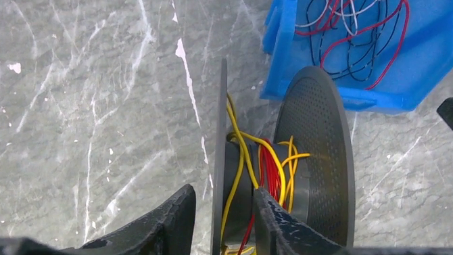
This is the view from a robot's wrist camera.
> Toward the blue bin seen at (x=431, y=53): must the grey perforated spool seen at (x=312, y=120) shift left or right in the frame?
right
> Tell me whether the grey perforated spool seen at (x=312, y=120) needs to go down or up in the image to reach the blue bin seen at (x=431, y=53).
up
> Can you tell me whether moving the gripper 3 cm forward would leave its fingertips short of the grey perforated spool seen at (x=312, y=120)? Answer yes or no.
Yes
